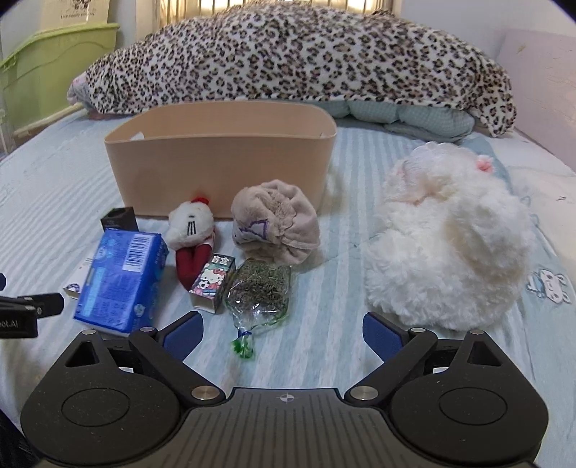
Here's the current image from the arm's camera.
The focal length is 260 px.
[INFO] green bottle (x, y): No green bottle in this image
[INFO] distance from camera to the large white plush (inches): 7
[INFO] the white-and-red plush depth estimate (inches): 10
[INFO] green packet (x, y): Can't see any green packet
